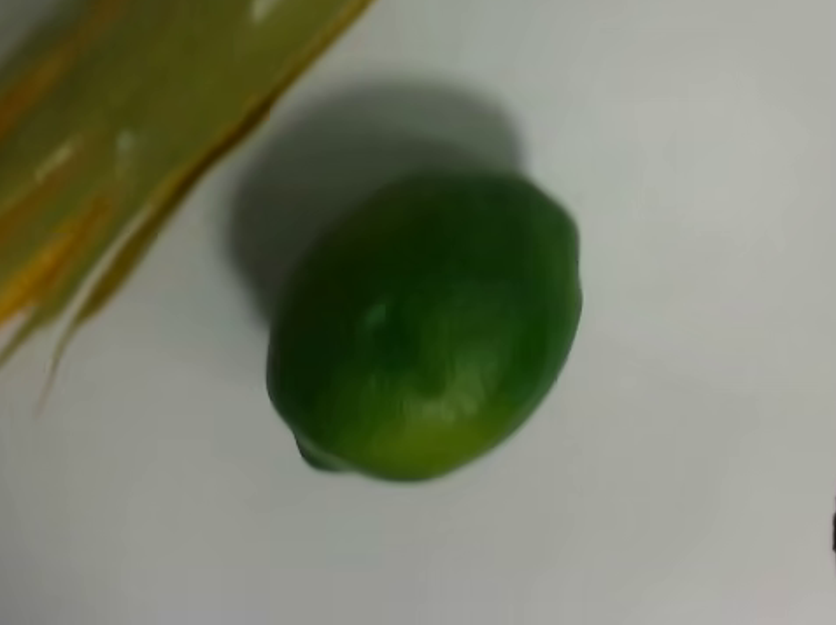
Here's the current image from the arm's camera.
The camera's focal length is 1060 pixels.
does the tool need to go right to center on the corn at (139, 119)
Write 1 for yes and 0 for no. 0
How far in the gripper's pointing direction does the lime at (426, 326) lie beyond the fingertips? 9.7 cm
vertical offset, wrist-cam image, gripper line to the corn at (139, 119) 0.5 cm up
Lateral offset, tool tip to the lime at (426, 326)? 0.9 cm right
